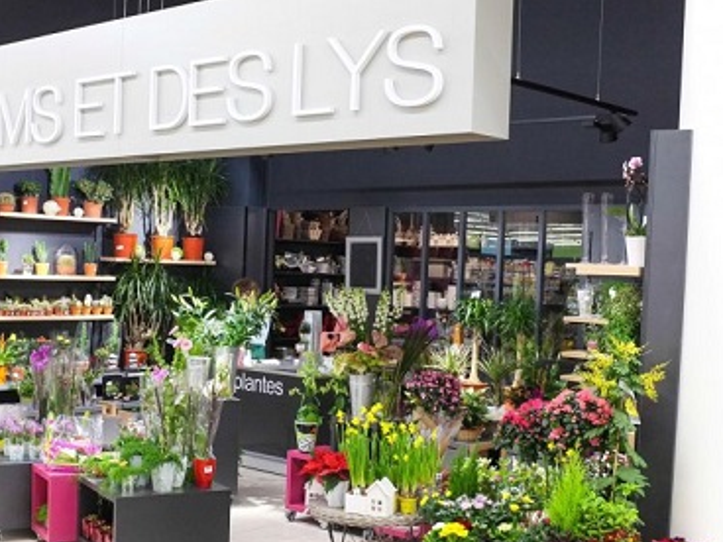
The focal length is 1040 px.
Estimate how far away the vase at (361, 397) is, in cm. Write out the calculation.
Edges: (354, 373), (356, 416)
Real size ≈ 25.5 cm
Size in pixels = √((356 - 354)² + (416 - 373)²) = 43 px
Distance from the camera = focal length × real size / size in pixels = 1040 × 25.5 / 43 = 616.7 cm
